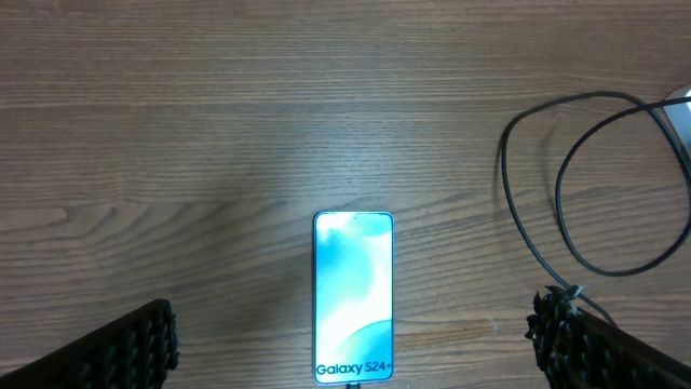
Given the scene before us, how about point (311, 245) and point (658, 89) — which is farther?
point (658, 89)

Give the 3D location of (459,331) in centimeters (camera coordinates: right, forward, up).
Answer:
(11.3, 35.1, -13.6)

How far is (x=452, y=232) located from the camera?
1.161ft

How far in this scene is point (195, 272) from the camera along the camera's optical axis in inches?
12.37

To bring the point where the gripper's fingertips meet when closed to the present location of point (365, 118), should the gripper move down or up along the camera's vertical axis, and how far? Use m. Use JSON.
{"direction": "up", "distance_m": 0.109}

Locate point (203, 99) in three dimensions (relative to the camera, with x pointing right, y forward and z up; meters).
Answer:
(-0.131, 0.321, 0.088)

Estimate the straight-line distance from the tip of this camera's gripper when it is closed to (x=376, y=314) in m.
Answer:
0.250

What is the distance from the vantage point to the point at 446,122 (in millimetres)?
357

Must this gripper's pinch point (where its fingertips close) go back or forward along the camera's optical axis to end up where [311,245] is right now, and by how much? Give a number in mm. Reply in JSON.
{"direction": "forward", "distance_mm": 236}

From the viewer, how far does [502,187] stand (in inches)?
14.35

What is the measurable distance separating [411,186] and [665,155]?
0.306m

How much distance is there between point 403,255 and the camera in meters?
0.345

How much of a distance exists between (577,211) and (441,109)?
0.186m

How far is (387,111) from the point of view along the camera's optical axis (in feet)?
1.142

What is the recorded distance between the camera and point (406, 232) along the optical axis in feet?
1.136

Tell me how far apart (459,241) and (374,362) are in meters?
0.143

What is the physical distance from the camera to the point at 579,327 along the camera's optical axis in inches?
3.21

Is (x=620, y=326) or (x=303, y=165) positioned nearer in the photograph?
(x=303, y=165)

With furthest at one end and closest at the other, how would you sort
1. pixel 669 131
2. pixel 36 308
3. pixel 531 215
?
pixel 669 131, pixel 531 215, pixel 36 308

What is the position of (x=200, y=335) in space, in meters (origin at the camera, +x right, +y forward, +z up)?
(-0.131, 0.313, -0.125)

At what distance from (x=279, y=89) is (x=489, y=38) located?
22.8 cm

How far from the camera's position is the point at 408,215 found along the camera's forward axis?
13.68 inches

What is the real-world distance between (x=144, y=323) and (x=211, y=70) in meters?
0.298

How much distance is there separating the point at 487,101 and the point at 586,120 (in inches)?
4.72

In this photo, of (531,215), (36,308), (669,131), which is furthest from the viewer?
(669,131)

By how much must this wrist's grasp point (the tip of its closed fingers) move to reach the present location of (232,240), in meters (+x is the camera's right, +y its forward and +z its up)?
(-0.103, 0.225, -0.007)
